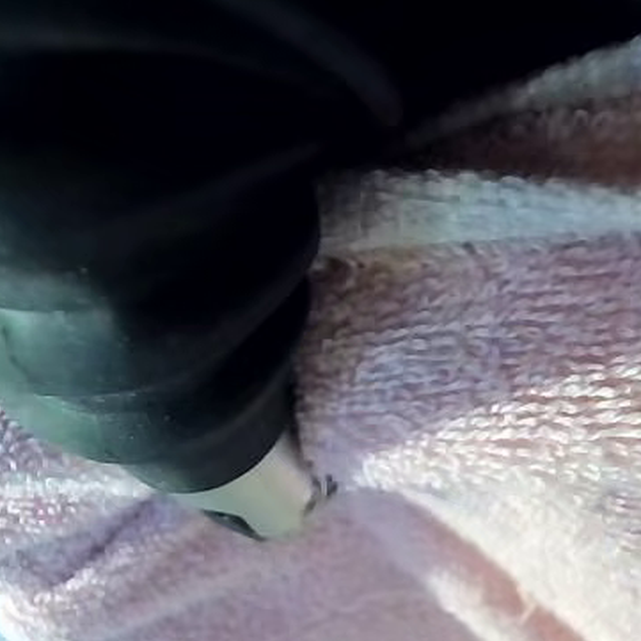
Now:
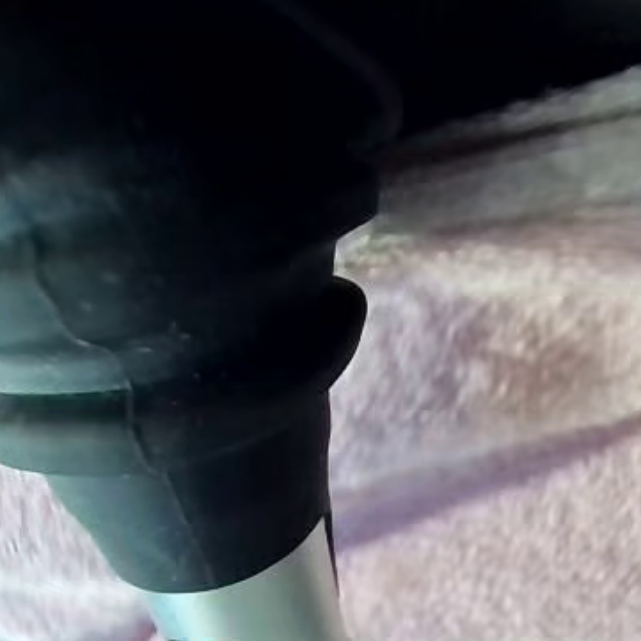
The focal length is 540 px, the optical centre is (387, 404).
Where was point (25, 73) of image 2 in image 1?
on the gripper
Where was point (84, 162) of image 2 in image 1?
on the gripper
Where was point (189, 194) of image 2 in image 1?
on the gripper
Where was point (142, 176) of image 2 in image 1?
on the gripper
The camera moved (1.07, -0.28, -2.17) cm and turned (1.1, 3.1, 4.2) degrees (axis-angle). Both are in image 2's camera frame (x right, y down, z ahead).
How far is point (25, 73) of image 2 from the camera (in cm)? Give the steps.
In image 1: it moves with the camera, so can't triangulate
Depth by eye ≈ 3.8 cm
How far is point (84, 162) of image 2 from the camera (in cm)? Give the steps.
In image 1: it moves with the camera, so can't triangulate
Depth by eye ≈ 4.2 cm
